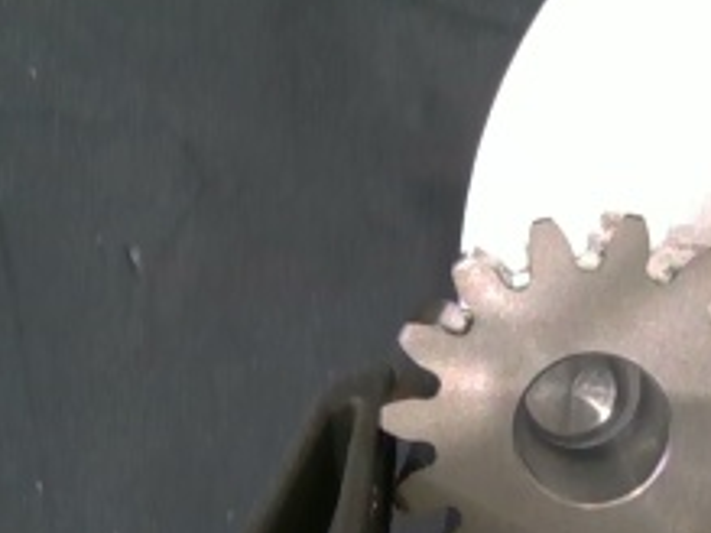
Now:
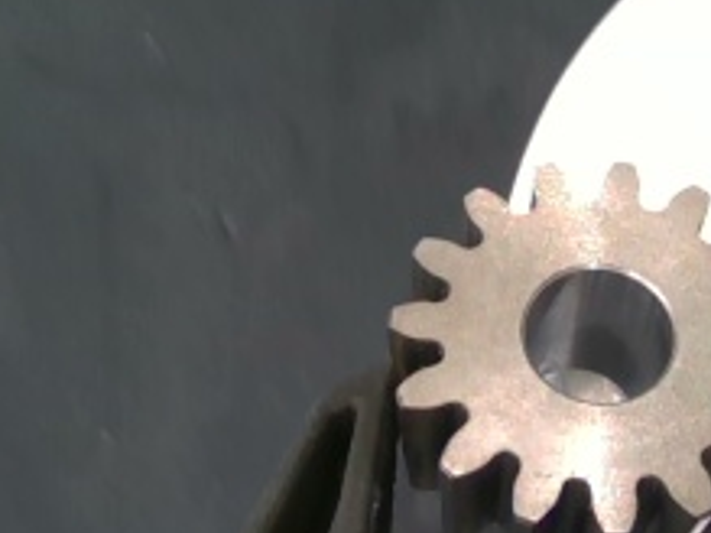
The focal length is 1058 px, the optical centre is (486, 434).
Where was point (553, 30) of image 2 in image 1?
[497, 4]
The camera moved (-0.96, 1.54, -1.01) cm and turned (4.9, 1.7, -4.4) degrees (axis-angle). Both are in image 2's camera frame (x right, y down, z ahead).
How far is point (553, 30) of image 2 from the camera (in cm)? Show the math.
Match in image 1: (497, 4)
Lens distortion: small
With the camera's turn undone = (497, 4) rotated by (-4.9, -1.7, 4.4) degrees = (494, 107)
Disparity in y = 107 - 30 = 77 px
Pixels from centre = 107 - 434 = -327 px
Depth = (focal length · move down - pixels from centre · move ahead) / disparity = (1058 · 1.54 - (-327) · (-1.01)) / 77 = (1629.32 - 330.27) / 77 = 1299.05 / 77 = 16.9 cm
